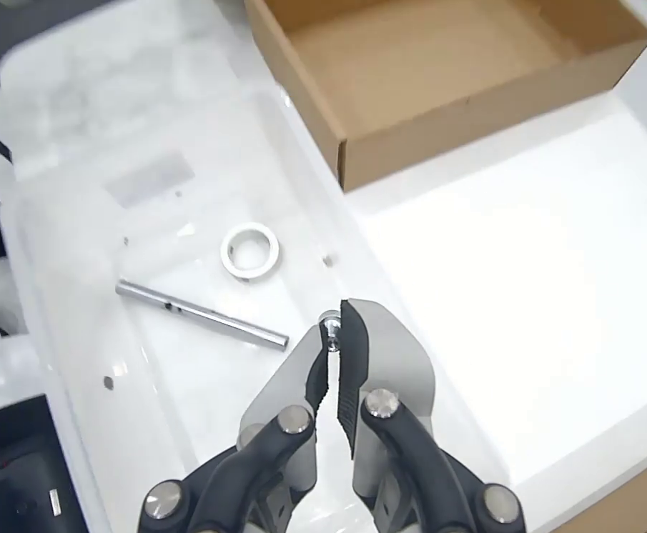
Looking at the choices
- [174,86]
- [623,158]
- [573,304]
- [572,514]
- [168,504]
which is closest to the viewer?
[168,504]

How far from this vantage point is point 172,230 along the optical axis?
0.32m

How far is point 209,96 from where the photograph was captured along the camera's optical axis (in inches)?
14.89

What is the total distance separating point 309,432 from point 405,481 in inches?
0.94

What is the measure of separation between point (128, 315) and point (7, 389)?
0.42 m

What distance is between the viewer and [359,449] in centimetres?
8.2

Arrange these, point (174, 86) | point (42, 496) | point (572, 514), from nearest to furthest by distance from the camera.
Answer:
point (572, 514) → point (174, 86) → point (42, 496)

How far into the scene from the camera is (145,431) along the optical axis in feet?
0.83

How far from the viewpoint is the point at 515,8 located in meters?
0.40

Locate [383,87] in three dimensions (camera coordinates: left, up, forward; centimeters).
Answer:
(-6.2, 18.5, 37.2)

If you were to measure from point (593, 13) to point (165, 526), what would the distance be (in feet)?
1.67

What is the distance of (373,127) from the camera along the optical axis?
1.156 ft

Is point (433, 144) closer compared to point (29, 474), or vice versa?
point (433, 144)

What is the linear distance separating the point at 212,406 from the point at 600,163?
42.0cm

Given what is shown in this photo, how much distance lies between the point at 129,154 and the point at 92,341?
179 millimetres

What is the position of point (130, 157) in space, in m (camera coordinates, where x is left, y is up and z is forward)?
(0.184, 0.102, 0.347)

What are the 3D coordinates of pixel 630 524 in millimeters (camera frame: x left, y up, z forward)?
(-200, -167, 183)

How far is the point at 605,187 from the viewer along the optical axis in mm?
314

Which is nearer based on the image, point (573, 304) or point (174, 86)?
point (573, 304)

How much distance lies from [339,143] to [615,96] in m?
0.33

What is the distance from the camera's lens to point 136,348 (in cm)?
27.8

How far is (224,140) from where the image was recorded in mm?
354

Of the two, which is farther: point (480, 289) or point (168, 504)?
point (480, 289)
